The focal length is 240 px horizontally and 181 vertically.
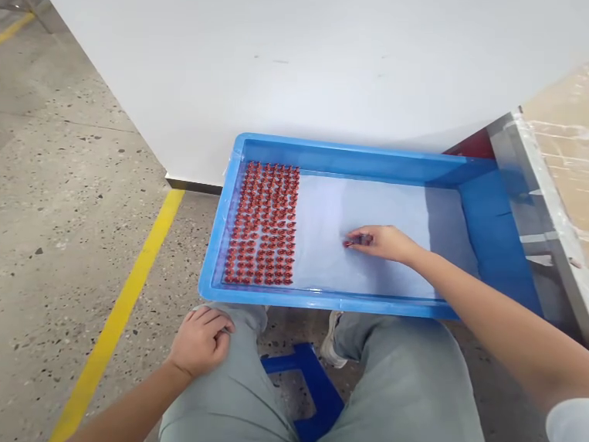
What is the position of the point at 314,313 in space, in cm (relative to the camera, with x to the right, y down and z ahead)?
(6.6, 46.9, 99.5)

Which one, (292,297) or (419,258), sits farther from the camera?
(419,258)

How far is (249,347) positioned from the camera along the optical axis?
0.463 m

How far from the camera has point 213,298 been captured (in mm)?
361

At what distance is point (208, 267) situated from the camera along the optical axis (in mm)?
385

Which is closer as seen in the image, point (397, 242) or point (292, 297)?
point (292, 297)

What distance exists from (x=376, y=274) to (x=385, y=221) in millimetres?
163

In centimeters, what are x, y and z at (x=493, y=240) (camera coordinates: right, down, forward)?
(43.4, 5.2, 60.3)

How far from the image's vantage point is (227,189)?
0.433 metres

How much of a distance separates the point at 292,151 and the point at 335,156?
10.5 cm

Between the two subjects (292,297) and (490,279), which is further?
(490,279)

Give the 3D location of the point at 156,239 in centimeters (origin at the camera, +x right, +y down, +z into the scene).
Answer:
(-59.6, 10.7, 98.2)

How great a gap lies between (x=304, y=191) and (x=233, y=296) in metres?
0.347

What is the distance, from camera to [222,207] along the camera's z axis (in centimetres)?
42.0

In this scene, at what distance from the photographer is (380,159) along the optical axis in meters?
0.581

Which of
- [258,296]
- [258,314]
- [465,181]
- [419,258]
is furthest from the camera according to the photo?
[258,314]

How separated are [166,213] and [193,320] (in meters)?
0.758

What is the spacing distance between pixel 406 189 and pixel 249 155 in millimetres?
409

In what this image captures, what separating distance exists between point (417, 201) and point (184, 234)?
86.6 centimetres

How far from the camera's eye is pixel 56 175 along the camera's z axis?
3.340 ft

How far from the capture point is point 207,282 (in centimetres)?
37.4

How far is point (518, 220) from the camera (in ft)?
1.520

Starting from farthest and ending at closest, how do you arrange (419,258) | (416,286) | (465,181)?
(465,181) > (416,286) > (419,258)
